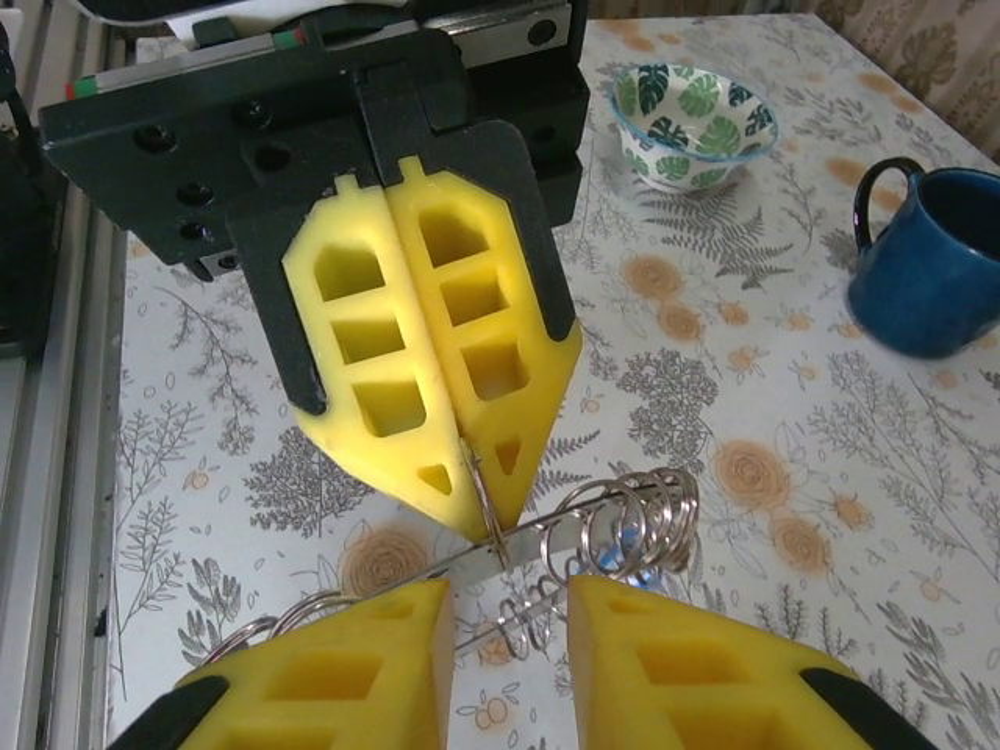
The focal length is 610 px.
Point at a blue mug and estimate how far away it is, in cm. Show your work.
Pixel: (925, 285)
Edges: (923, 169), (923, 357)
Apparent span = 357 - 169 = 188 px
Real span ≈ 11.3 cm
Depth = focal length × real span / apparent span = 610 × 11.3 / 188 = 36.7 cm
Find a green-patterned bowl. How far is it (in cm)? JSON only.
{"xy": [692, 124], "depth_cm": 48.3}
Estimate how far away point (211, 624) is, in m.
0.254
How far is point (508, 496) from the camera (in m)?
0.107
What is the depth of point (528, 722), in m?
0.245
